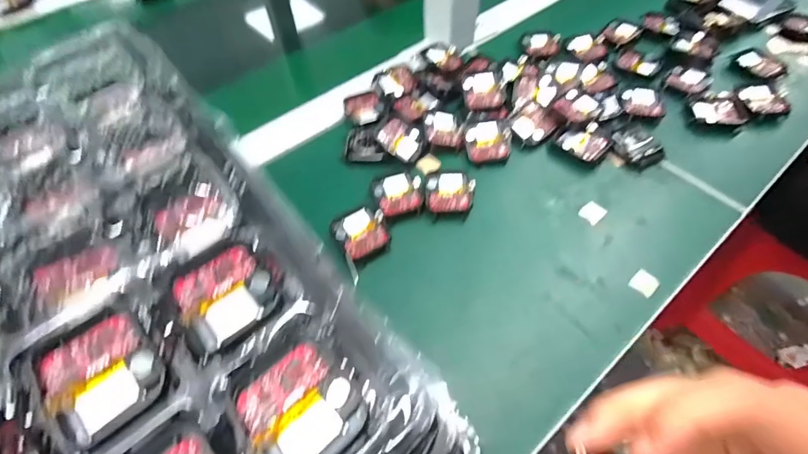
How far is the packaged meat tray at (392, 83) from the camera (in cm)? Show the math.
Edges: (375, 89), (413, 72)
Real size ~ 4.1 cm
Apparent size = sqrt((413 - 375)**2 + (89 - 72)**2) = 42 px
Focal length ~ 410 px
Distance = focal length * real size / apparent size = 410 * 4.1 / 42 = 40.0 cm
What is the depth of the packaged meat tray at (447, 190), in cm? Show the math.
Edges: (425, 193), (474, 193)
Real size ~ 4.0 cm
Apparent size = 474 - 425 = 49 px
Distance = focal length * real size / apparent size = 410 * 4.0 / 49 = 33.5 cm
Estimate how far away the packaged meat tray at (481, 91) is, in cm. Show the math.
Edges: (462, 91), (505, 91)
Real size ~ 4.0 cm
Apparent size = 505 - 462 = 43 px
Distance = focal length * real size / apparent size = 410 * 4.0 / 43 = 38.1 cm
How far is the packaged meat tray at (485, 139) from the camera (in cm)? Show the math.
Edges: (464, 142), (511, 142)
Real size ~ 4.1 cm
Apparent size = 511 - 464 = 47 px
Distance = focal length * real size / apparent size = 410 * 4.1 / 47 = 35.8 cm
